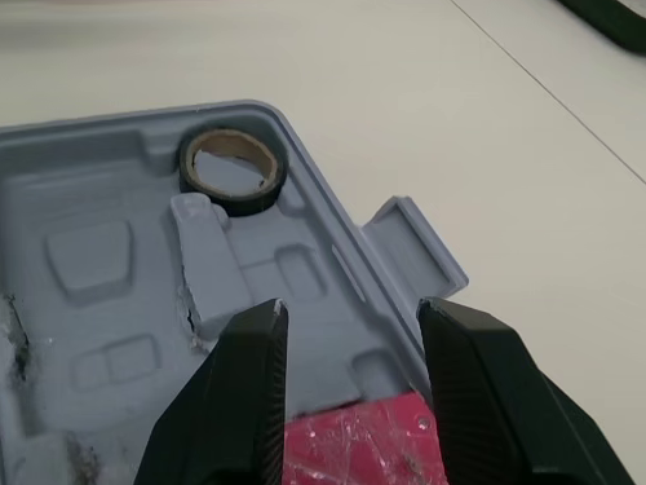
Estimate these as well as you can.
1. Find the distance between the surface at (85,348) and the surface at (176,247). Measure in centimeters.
4.6cm
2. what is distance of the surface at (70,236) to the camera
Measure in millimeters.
170mm
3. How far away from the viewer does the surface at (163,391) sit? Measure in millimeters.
142mm
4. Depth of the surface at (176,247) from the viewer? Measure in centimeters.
17.6cm
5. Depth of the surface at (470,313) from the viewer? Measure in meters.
0.086m
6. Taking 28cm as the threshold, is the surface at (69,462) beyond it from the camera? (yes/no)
no
